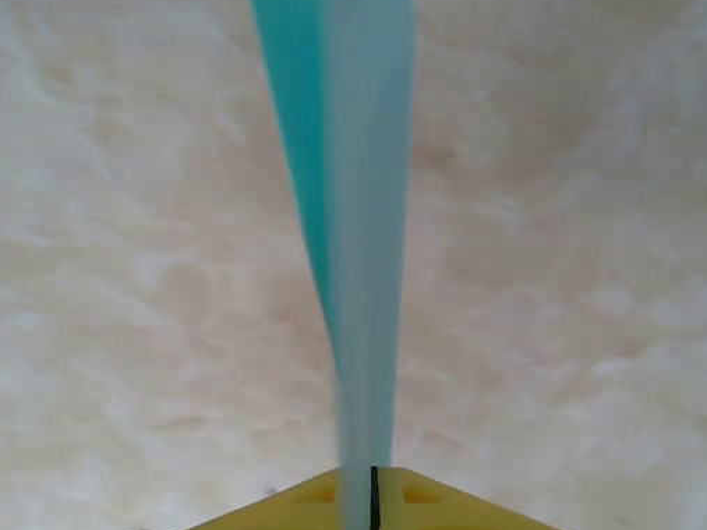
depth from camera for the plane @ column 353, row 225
The picture puts the plane @ column 353, row 225 at a depth of 0.233 m.
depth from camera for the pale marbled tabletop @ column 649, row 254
The picture puts the pale marbled tabletop @ column 649, row 254 at a depth of 0.239 m.
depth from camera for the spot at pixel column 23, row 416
The picture puts the spot at pixel column 23, row 416 at a depth of 0.213 m.
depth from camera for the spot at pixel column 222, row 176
The picture puts the spot at pixel column 222, row 176 at a depth of 0.222 m.
